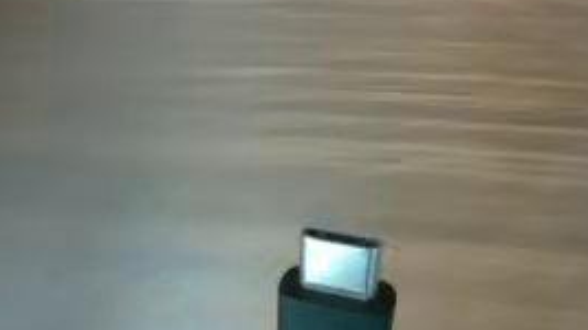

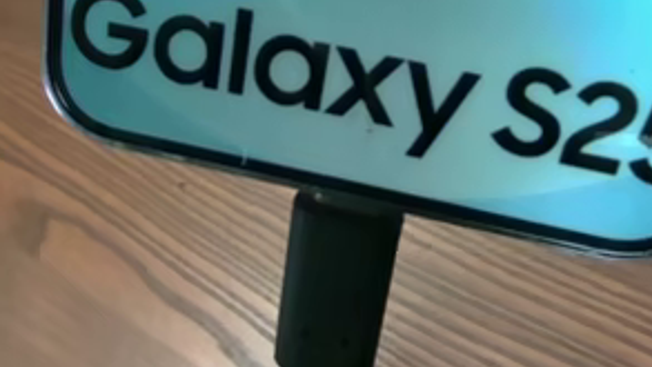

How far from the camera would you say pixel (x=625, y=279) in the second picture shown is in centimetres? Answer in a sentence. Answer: From the lens, pixel (x=625, y=279) in the second picture shown is about 29.8 centimeters away.
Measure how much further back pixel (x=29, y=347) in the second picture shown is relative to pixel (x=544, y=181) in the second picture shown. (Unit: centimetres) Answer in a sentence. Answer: Along the optical axis, pixel (x=29, y=347) in the second picture shown is offset behind pixel (x=544, y=181) in the second picture shown by 51.1 centimeters.
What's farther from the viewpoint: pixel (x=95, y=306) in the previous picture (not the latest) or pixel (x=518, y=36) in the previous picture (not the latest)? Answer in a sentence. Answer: Of pixel (x=95, y=306) in the previous picture (not the latest) and pixel (x=518, y=36) in the previous picture (not the latest), the one sitting further away is pixel (x=95, y=306) in the previous picture (not the latest).
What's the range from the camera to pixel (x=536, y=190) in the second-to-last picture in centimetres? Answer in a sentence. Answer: The distance between the lens and pixel (x=536, y=190) in the second-to-last picture is 12.7 centimeters.
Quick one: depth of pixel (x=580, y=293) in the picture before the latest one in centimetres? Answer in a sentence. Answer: Judging by eye, pixel (x=580, y=293) in the picture before the latest one is 13.1 centimeters from the camera.
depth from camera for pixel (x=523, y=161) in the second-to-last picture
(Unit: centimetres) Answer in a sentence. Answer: Pixel (x=523, y=161) in the second-to-last picture lies at roughly 12.6 centimeters from the camera.
